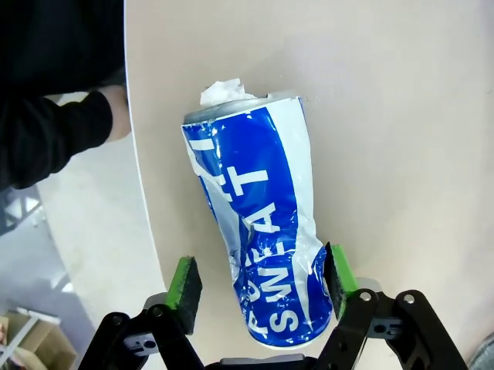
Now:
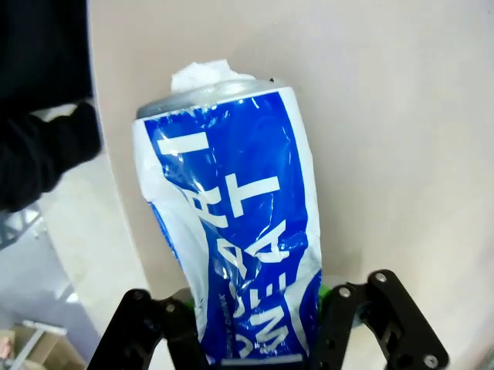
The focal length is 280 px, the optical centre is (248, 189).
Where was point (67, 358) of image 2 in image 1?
[59, 348]
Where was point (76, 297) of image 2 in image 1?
[72, 288]
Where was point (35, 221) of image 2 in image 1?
[34, 210]
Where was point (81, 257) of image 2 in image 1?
[79, 247]
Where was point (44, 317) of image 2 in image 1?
[38, 305]
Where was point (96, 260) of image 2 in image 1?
[93, 251]
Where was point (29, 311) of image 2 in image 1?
[23, 298]
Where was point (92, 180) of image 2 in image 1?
[94, 171]
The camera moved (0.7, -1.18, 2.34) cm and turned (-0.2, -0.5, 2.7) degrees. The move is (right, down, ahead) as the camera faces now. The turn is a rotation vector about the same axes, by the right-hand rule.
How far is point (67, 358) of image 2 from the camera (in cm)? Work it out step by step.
Same point in image 1: (59, 348)
Lens distortion: too large to triangulate
Depth by eye ~ 139.3 cm
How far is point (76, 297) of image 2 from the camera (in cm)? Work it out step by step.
Same point in image 1: (72, 288)
Lens distortion: too large to triangulate
Depth by eye ~ 131.3 cm
